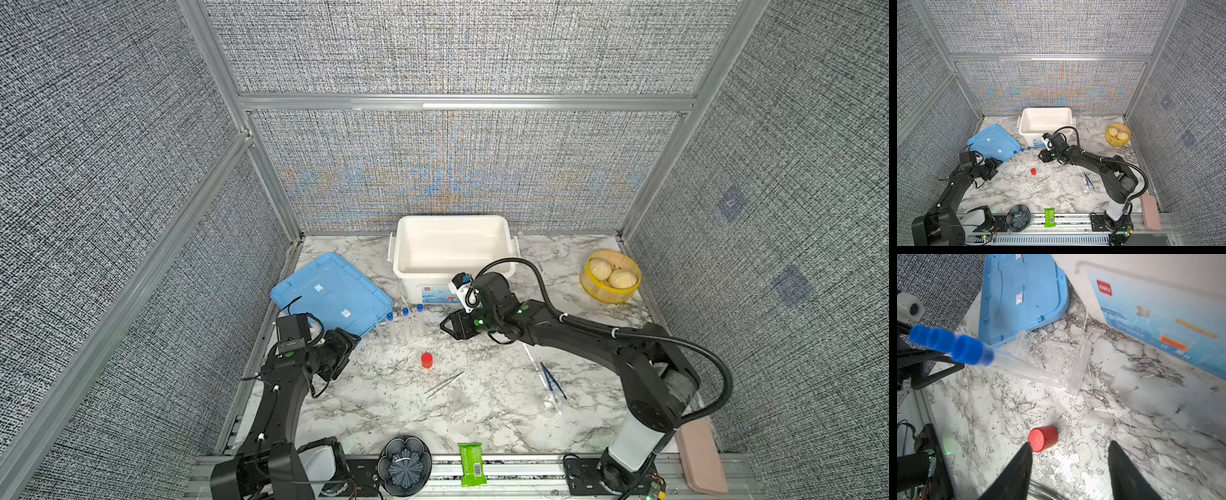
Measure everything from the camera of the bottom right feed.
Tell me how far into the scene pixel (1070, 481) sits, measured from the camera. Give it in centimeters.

19.6 centimeters.

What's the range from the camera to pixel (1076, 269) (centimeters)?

12.4 centimeters.

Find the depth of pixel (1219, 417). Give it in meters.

0.138 meters.

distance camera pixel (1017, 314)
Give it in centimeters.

31.3 centimeters.

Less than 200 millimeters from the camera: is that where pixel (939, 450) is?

No.

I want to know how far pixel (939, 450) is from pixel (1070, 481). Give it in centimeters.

33.7 centimeters.

